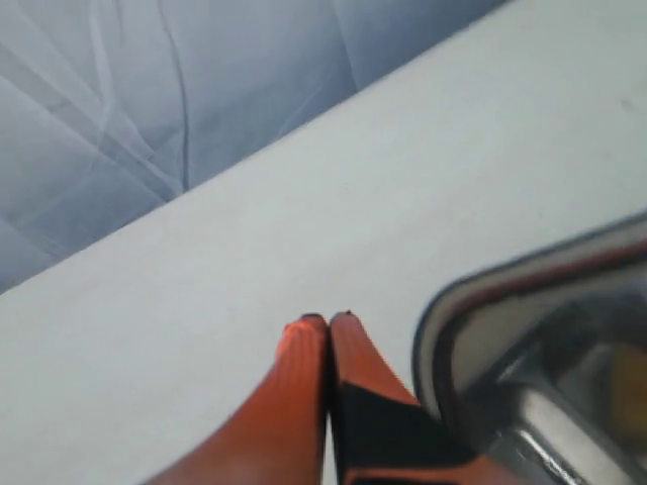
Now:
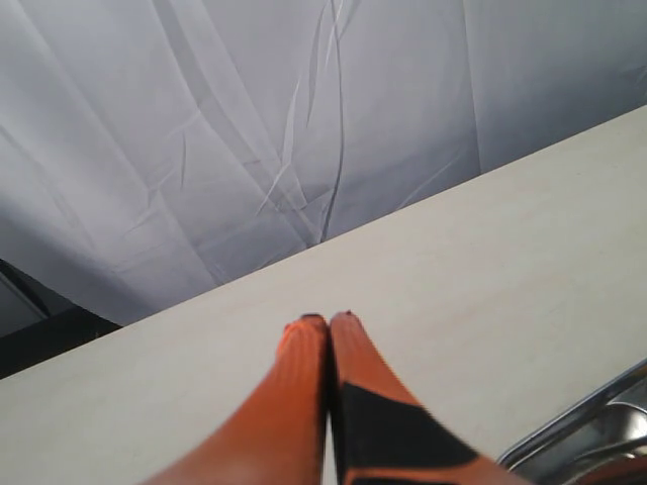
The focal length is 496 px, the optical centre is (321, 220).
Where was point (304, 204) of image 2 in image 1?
[150, 153]
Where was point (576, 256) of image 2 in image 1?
[456, 180]
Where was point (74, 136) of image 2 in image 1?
out of view
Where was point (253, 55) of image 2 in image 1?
out of view
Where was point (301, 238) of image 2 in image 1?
[157, 194]
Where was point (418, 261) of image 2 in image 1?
[282, 208]
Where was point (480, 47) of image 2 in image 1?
out of view
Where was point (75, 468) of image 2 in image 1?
out of view
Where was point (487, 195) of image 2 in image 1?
[359, 119]
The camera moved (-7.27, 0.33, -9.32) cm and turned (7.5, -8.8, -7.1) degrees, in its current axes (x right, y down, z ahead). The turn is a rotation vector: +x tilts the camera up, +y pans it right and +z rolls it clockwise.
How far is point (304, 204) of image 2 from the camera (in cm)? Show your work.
In image 1: (150, 153)
Lens distortion: small
Corrected for the turn = (150, 153) rotated by (-7.5, 8.8, 7.1) degrees = (238, 205)
Parallax in x = 238 − 304 = -66 px
Pixels from centre = 238 − 321 = -83 px
Depth = (focal length × move right − pixels from centre × move ahead) / parallax = (496 × (-7.27) − (-83) × (-9.32)) / (-66) = (-3605.92 − 773.56) / (-66) = -4379.48 / (-66) = 66.4 cm
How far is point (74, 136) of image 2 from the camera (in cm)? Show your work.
In image 1: out of view, so can't triangulate
Depth by eye ≈ 52.4 cm
